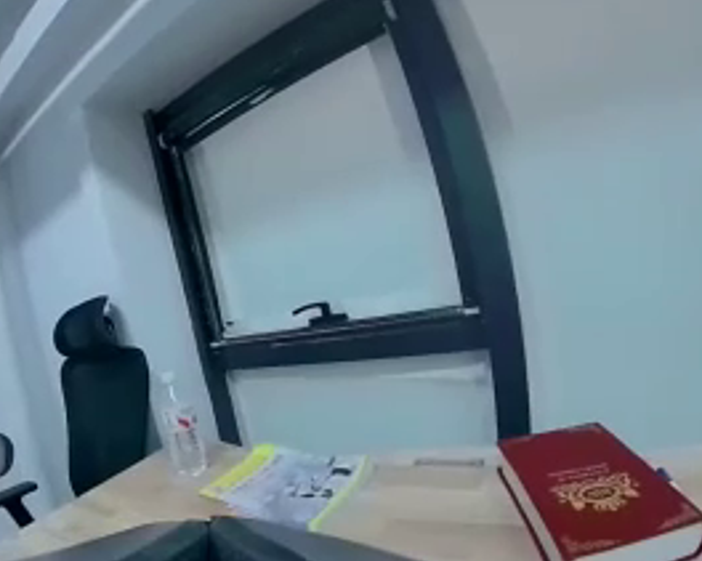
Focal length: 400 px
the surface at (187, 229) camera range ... 128.2 cm
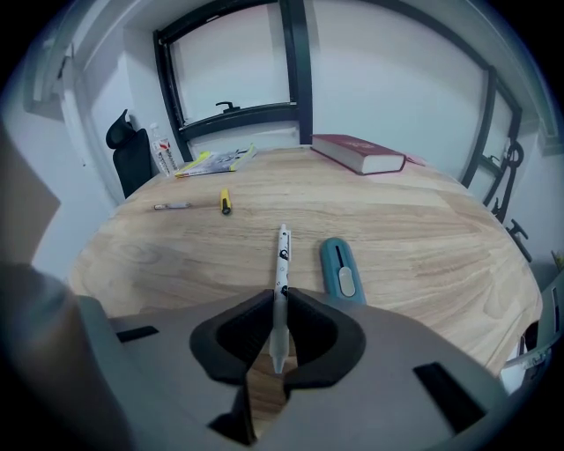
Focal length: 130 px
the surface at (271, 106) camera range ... 64.1 cm
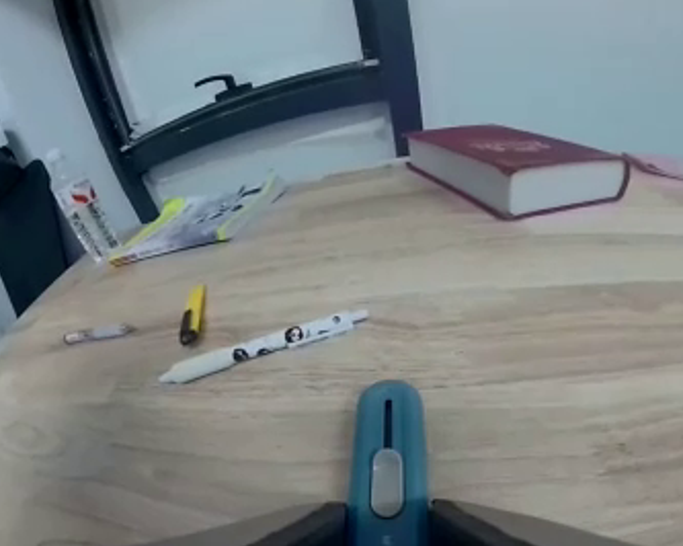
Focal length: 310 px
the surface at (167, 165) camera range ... 103.0 cm
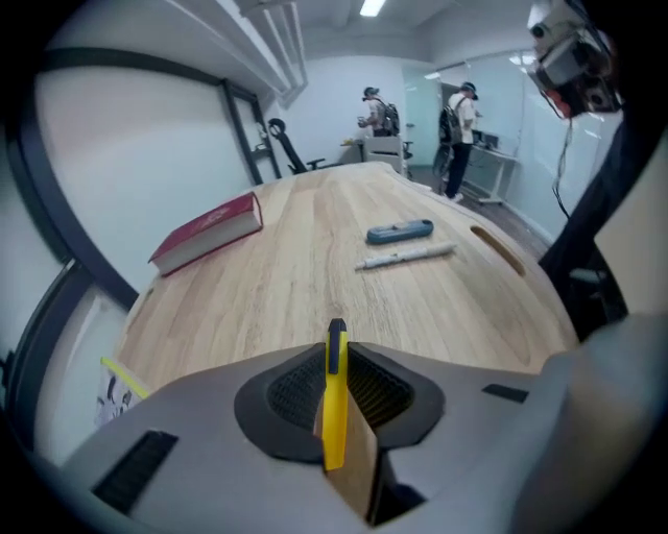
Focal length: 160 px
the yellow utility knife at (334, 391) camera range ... 9.7 cm
